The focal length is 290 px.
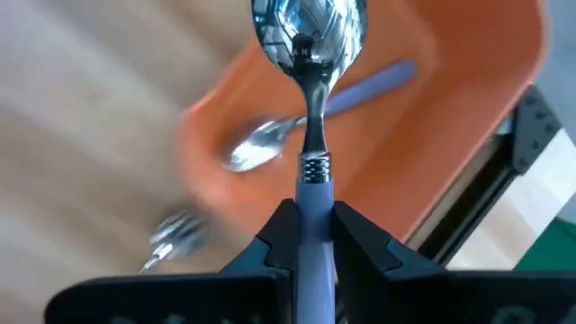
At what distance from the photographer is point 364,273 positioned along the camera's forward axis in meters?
0.068

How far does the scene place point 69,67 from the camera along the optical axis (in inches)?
7.12

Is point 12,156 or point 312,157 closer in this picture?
point 312,157

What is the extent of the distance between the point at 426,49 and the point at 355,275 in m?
0.220

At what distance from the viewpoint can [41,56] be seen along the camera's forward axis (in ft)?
0.577

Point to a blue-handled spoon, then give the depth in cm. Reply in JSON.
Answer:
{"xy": [378, 82], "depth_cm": 22.7}

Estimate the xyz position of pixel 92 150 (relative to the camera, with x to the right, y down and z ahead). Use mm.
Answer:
(-135, -8, 194)

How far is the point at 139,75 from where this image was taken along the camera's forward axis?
0.629ft

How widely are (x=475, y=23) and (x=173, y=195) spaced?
24.4cm

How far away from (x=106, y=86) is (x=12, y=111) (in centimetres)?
5.5

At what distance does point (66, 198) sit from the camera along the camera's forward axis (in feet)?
0.641

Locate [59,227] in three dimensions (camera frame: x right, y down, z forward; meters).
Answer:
(-0.161, 0.045, 0.198)

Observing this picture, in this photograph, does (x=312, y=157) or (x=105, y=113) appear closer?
(x=312, y=157)

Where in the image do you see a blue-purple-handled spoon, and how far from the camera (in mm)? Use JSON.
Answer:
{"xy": [308, 54], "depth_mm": 80}

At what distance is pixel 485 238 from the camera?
0.304 m

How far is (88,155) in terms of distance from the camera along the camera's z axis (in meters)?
0.194

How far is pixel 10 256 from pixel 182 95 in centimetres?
15.7

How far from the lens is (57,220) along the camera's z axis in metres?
0.197
